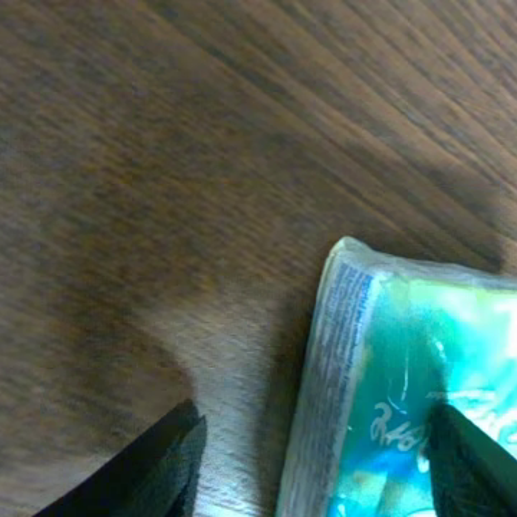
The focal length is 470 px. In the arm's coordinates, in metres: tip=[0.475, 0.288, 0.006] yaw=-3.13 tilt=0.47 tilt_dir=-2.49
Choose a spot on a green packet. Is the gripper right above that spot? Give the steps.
Green packet: pixel (432, 332)
Going straight down, the gripper lands at: (310, 428)
Gap right in the picture ≈ 0.022 m
Gap up in the picture ≈ 0.021 m
Picture right, in the arm's axes = (cos(yaw), sin(yaw)) = (cos(-3.13), sin(-3.13)) = (-1.000, -0.012)
Picture up, in the arm's axes = (-sin(yaw), cos(yaw)) = (0.012, -1.000)
Move = gap right × picture right + gap up × picture up = 0.022 × (-1.000, -0.012) + 0.021 × (0.012, -1.000) = (-0.022, -0.021) m
Target = tip + move = (0.475, 0.288) + (-0.022, -0.021) = (0.453, 0.267) m
Distance to move = √((-0.022)² + (-0.021)²) = 0.030 m
Lined up (within 0.02 m)? 0.030 ≥ 0.02, so no
